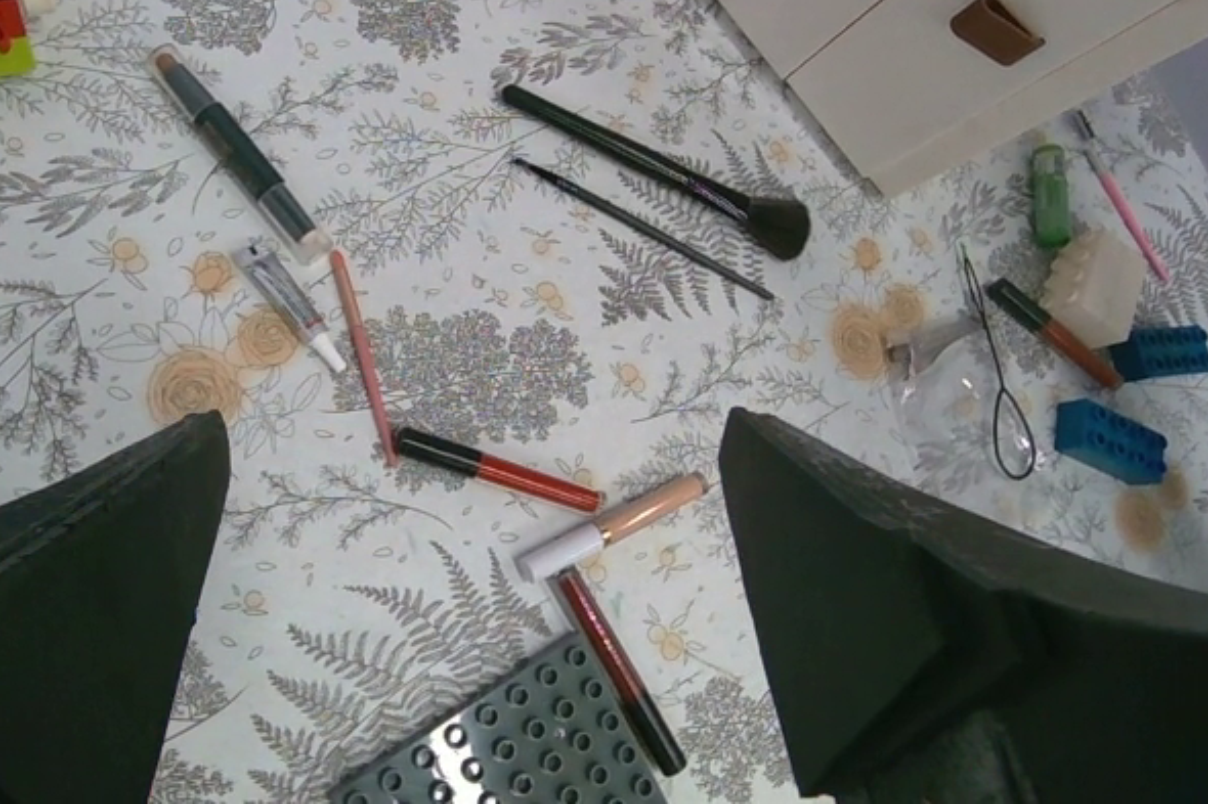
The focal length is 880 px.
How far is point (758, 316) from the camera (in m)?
0.491
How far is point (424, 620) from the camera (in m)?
0.393
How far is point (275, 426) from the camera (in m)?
0.394
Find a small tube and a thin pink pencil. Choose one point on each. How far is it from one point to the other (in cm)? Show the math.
Small tube: pixel (267, 273), depth ≈ 40.5 cm
Thin pink pencil: pixel (338, 262), depth ≈ 42.1 cm
Gap in the image plane ≈ 3.1 cm
Depth gap = 42.1 - 40.5 = 1.6 cm
Total distance = √(gap in the image plane² + depth gap²) = √(3.1² + 1.6²) = 3.5 cm
